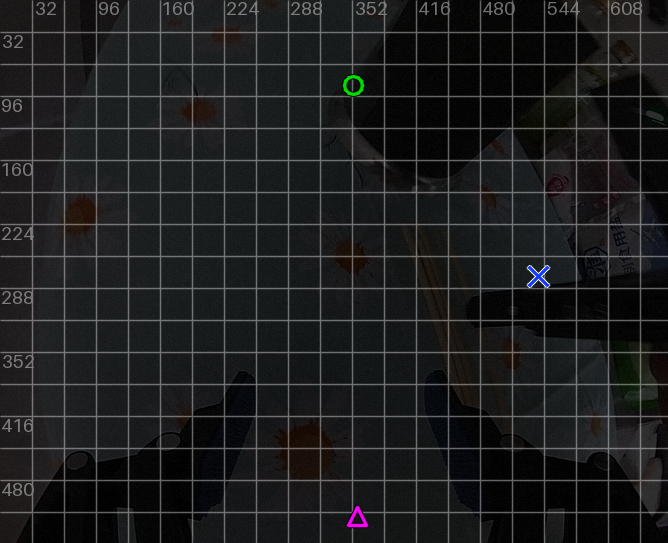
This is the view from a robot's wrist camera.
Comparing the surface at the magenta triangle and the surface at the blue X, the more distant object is the surface at the blue X.
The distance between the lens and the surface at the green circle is 20.7 cm.
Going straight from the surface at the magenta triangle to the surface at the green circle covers 25.9 cm.
